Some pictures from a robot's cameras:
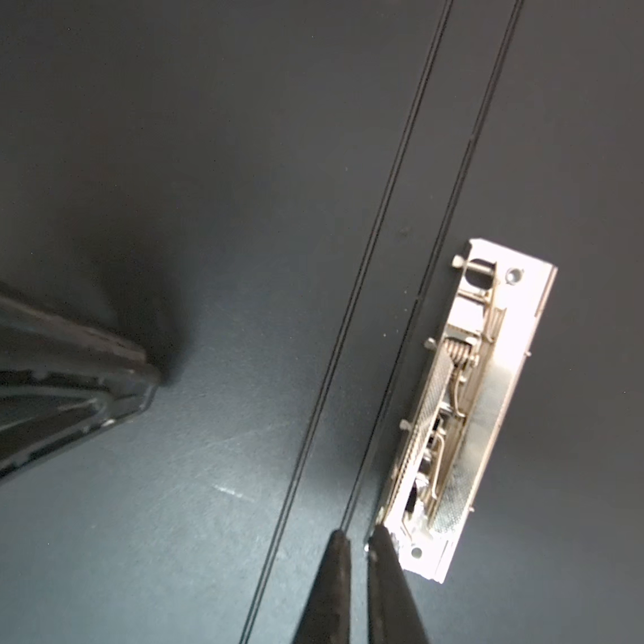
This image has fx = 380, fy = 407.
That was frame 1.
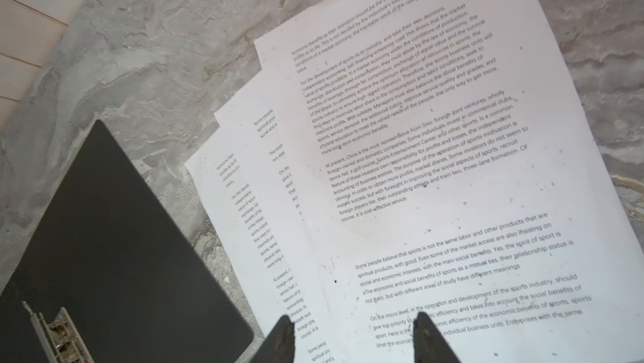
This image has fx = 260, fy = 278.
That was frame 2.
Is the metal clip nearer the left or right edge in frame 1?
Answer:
right
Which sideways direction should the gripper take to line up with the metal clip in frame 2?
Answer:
left
